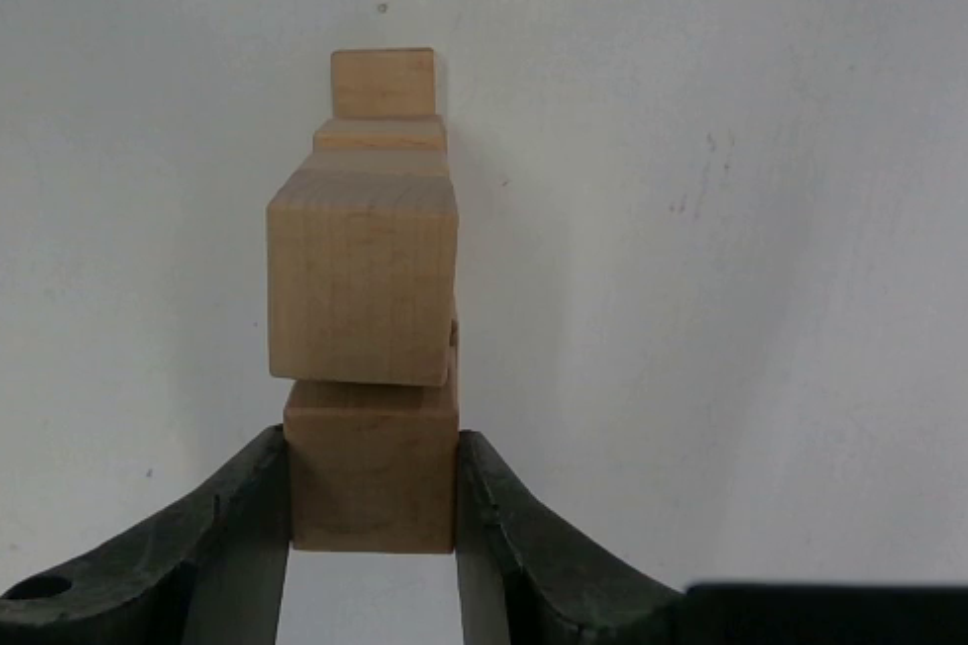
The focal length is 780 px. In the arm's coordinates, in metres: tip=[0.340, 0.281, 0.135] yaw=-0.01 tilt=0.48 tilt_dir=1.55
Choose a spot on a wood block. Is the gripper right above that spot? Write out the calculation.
Wood block: pixel (371, 473)
Where the gripper would land: (374, 444)
Error right in the picture: about 0.000 m
Error up in the picture: about 0.002 m
Picture right, in the arm's axes = (cos(yaw), sin(yaw)) = (cos(-0.01), sin(-0.01)) = (1.000, -0.010)
Picture up, in the arm's axes = (-sin(yaw), cos(yaw)) = (0.010, 1.000)
Move = error right * picture right + error up * picture up = 0.000 * (1.000, -0.010) + 0.002 * (0.010, 1.000) = (0.000, 0.002) m
Target = tip + move = (0.340, 0.281) + (0.000, 0.002) = (0.340, 0.283) m
Length of the move = sqrt(0.000^2 + 0.002^2) = 0.002 m
Lined up (within 0.02 m)? 0.002 < 0.02, so yes
